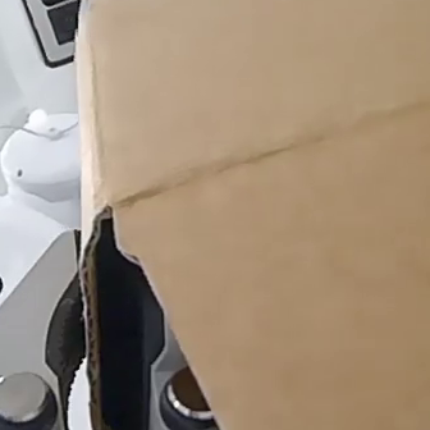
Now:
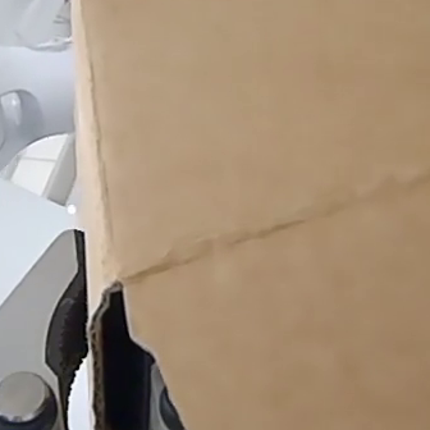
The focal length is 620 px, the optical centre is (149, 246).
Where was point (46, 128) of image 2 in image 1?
hidden
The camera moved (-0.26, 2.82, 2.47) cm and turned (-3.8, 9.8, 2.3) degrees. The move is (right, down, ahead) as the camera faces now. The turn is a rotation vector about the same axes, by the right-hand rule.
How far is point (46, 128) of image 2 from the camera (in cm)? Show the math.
Same point in image 1: hidden, so can't triangulate
Estimated depth ≈ 60.2 cm
